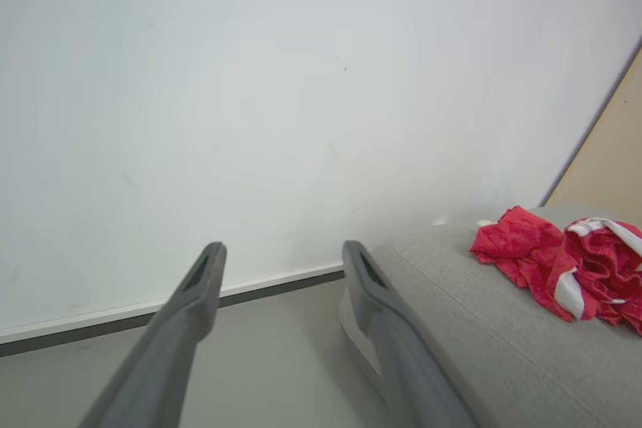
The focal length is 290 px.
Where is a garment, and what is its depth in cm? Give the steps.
Location: (585, 268)
Edges: (558, 316), (580, 220)
Size in the image = √((580 - 558)² + (316 - 220)²) = 98 px
Actual size ≈ 14.1 cm
Distance = focal length · actual size / size in the image = 290 · 14.1 / 98 = 41.7 cm
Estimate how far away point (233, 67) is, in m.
0.48
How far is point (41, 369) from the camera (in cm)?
55.3
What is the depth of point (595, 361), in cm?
34.7
